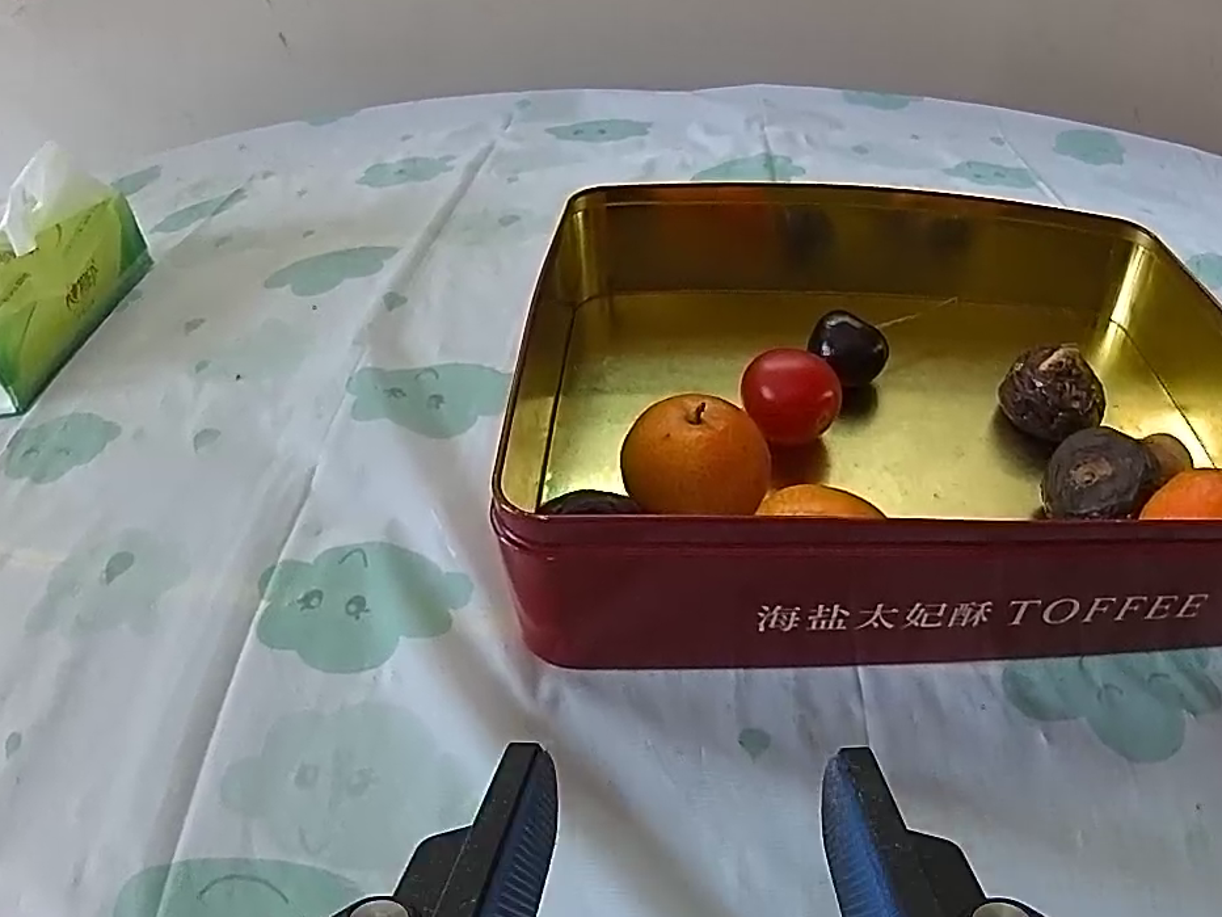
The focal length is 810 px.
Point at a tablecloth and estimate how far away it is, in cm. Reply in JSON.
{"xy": [157, 667], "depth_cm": 19.7}
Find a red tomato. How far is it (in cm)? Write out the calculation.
Position in the image: (789, 394)
Edges: (761, 352), (821, 435)
Apparent size = √((821 − 761)² + (435 − 352)²) = 102 px
Physical size ≈ 3.2 cm
Distance = focal length × physical size ÷ apparent size = 810 × 3.2 ÷ 102 = 25.4 cm
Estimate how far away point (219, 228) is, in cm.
40.0
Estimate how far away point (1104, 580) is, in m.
0.176
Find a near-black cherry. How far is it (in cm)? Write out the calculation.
Position in the image: (848, 348)
Edges: (820, 316), (877, 375)
Apparent size = √((877 − 820)² + (375 − 316)²) = 82 px
Physical size ≈ 2.8 cm
Distance = focal length × physical size ÷ apparent size = 810 × 2.8 ÷ 82 = 27.7 cm
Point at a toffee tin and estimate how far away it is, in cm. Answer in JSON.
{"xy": [925, 608], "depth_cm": 18.2}
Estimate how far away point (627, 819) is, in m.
0.173
